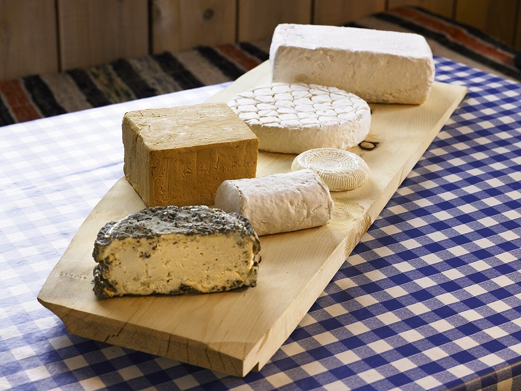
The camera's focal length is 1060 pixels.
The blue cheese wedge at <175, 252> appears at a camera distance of 0.99 m.
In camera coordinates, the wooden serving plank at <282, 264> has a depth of 1.06 m.
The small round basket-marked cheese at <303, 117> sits 1.29 m from the camera.
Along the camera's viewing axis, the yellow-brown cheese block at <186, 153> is 1.13 m out.
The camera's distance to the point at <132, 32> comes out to 1.82 m.
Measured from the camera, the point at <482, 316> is 1.03 m away.
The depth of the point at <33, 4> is 1.67 m.
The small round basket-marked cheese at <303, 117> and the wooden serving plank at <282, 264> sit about 0.28 m from each other.
